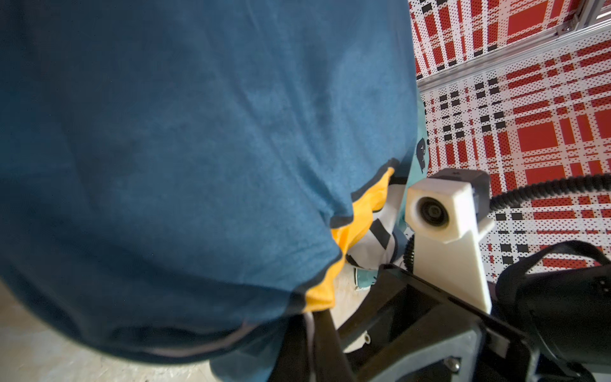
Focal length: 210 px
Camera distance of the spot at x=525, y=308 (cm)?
Around 16.2 cm.
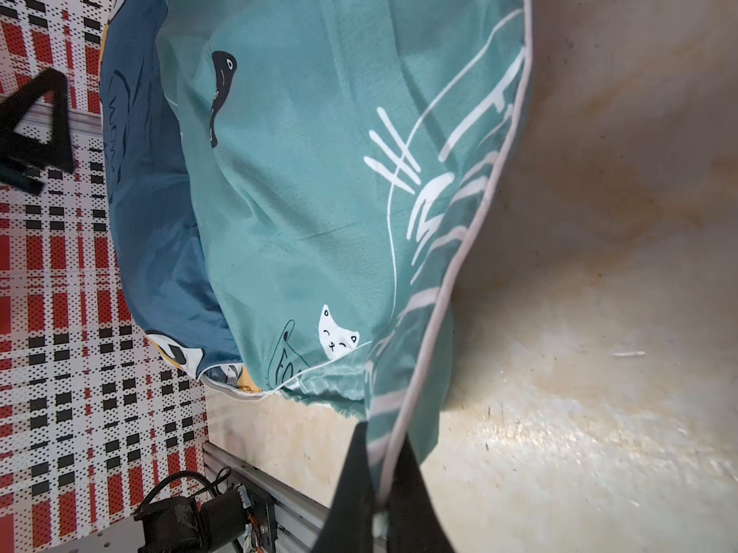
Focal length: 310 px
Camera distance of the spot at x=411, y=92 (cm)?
Around 14.1 cm.
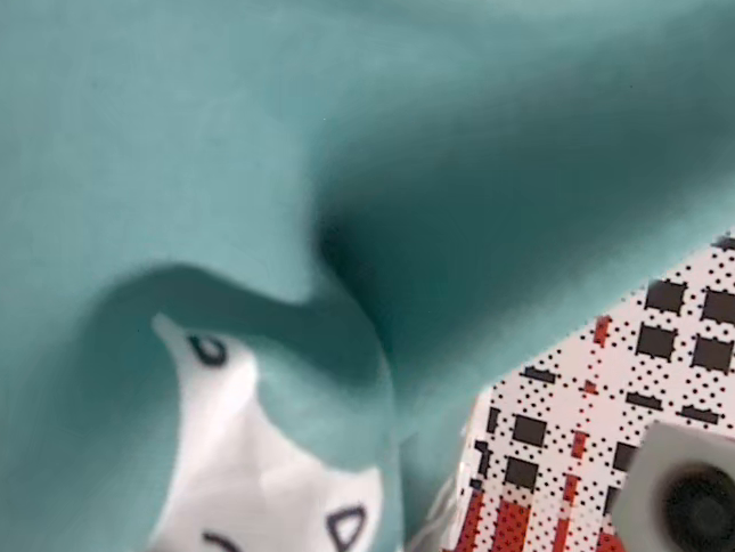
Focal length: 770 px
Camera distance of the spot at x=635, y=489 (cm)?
Around 20.7 cm.
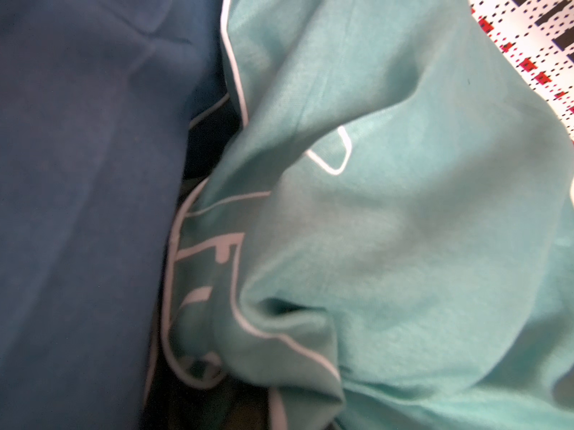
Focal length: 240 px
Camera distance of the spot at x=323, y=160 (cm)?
Around 8.0 cm.
